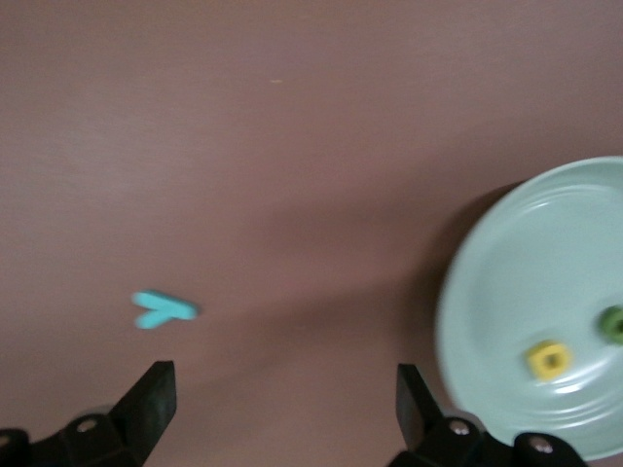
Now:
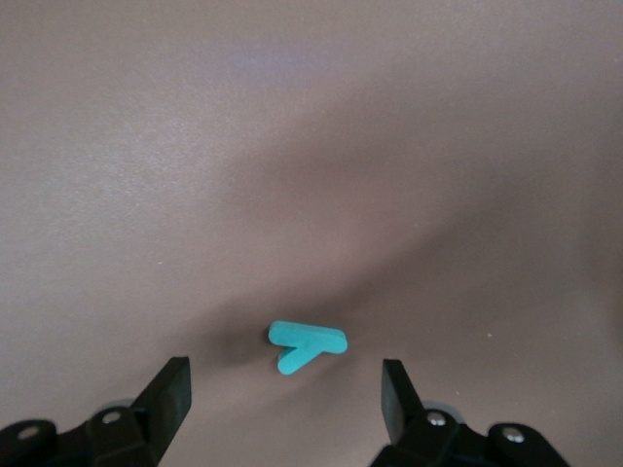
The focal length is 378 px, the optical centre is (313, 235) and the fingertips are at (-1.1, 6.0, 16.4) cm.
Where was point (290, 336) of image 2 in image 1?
[152, 301]
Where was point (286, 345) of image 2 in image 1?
[146, 306]
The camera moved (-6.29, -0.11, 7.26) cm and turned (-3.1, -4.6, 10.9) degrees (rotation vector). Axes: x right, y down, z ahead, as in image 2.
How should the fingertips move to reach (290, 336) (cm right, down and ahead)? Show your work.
In image 1: (152, 301)
Lens distortion: small
Without the rotation = (152, 301) rotated by (3.1, 4.6, -10.9) degrees = (201, 304)
Parallax in x = 201 − 290 = -89 px
Pixels from centre = 201 − 313 = -112 px
Depth = (focal length × move right − pixels from centre × move ahead) ÷ parallax = (378 × (-6.29) − (-112) × 7.26) ÷ (-89) = (-2377.62 − (-813.12)) ÷ (-89) = -1564.5 ÷ (-89) = 17.6 cm
Right of the camera = (x − centre x) × depth ÷ focal length = (290 − 313) × 17.6 ÷ 378 = -1.1 cm
Down from the camera = (y − centre y) × depth ÷ focal length = (336 − 235) × 17.6 ÷ 378 = 4.7 cm
From the fingertips = (right, down, depth) − fingertips = (-1.1, 4.7, 17.6) − (-1.1, 6.0, 16.4) = (0.0, -1.3, 1.2) cm
Would the fingertips close on that exact spot? maybe
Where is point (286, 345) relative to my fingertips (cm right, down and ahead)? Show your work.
In image 1: (146, 306)
Lens distortion: small
Without the rotation = (146, 306) rotated by (3.1, 4.6, -10.9) degrees = (196, 310)
Parallax in x = 196 − 286 = -90 px
Pixels from centre = 196 − 313 = -117 px
Depth = (focal length × move right − pixels from centre × move ahead) ÷ parallax = (378 × (-6.29) − (-117) × 7.26) ÷ (-90) = (-2377.62 − (-849.42)) ÷ (-90) = -1528.2 ÷ (-90) = 17.0 cm
Right of the camera = (x − centre x) × depth ÷ focal length = (286 − 313) × 17.0 ÷ 378 = -1.2 cm
Down from the camera = (y − centre y) × depth ÷ focal length = (345 − 235) × 17.0 ÷ 378 = 4.9 cm
From the fingertips = (right, down, depth) − fingertips = (-1.2, 4.9, 17.0) − (-1.1, 6.0, 16.4) = (-0.1, -1.1, 0.6) cm
Would the fingertips close on that exact spot? maybe
